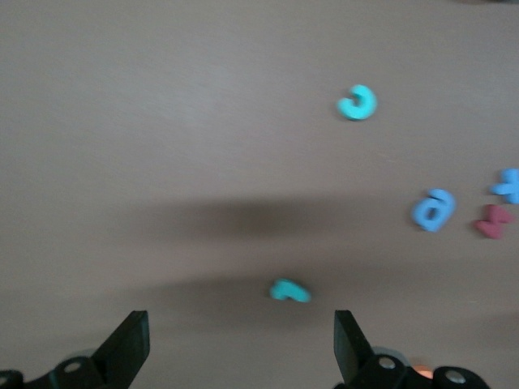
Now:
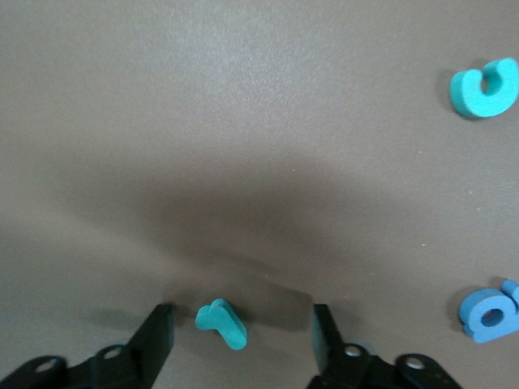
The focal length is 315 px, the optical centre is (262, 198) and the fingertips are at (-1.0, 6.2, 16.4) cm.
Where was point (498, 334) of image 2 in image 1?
[442, 221]
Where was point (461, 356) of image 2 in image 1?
[430, 244]
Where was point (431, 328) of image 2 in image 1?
[403, 236]
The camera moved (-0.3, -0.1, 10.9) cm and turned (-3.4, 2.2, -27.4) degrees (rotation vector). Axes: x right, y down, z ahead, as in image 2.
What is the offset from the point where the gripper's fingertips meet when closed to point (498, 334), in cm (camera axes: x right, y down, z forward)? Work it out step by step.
Match in image 1: (442, 221)
Lens distortion: small
Without the rotation = (442, 221) rotated by (3.4, -2.2, 27.4) degrees = (400, 278)
Disparity in x = 400 - 498 = -98 px
Pixels from centre = 400 - 262 = 138 px
Depth = (focal length * move right - pixels from centre * move ahead) / disparity = (315 * (-0.3) - 138 * 10.9) / (-98) = (-94.5 - 1504.2) / (-98) = -1598.7 / (-98) = 16.3 cm
Right of the camera: about 12.4 cm
Down from the camera: about 7.1 cm
From the fingertips = (right, down, depth) - fingertips = (12.4, 7.1, 16.3) - (-1.0, 6.2, 16.4) = (13.4, 0.9, -0.1) cm
Between the fingers? no
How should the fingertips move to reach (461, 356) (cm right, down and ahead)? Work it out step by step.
Match in image 1: (430, 244)
Lens distortion: small
Without the rotation = (430, 244) rotated by (3.4, -2.2, 27.4) degrees = (379, 292)
Disparity in x = 379 - 461 = -82 px
Pixels from centre = 379 - 262 = 117 px
Depth = (focal length * move right - pixels from centre * move ahead) / disparity = (315 * (-0.3) - 117 * 10.9) / (-82) = (-94.5 - 1275.3) / (-82) = -1369.8 / (-82) = 16.7 cm
Right of the camera: about 10.7 cm
Down from the camera: about 8.5 cm
From the fingertips = (right, down, depth) - fingertips = (10.7, 8.5, 16.7) - (-1.0, 6.2, 16.4) = (11.7, 2.3, 0.3) cm
Between the fingers? no
